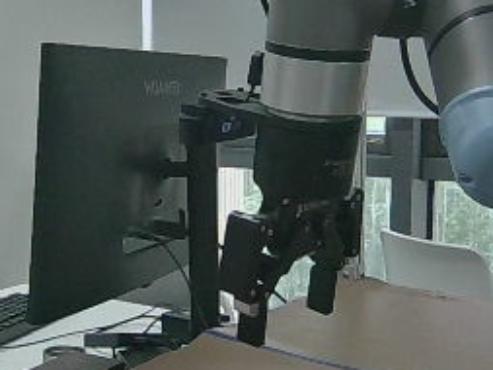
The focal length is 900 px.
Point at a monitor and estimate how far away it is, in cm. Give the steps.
Position in the image: (112, 184)
Opposite edges: (119, 296), (134, 51)
Span in pixels = √((134 - 119)² + (296 - 51)²) = 245 px
Actual span ≈ 31.4 cm
Distance = focal length × actual span / span in pixels = 900 × 31.4 / 245 = 115.3 cm
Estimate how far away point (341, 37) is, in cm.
59.2
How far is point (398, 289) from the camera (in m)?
1.304
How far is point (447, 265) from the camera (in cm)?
200.5
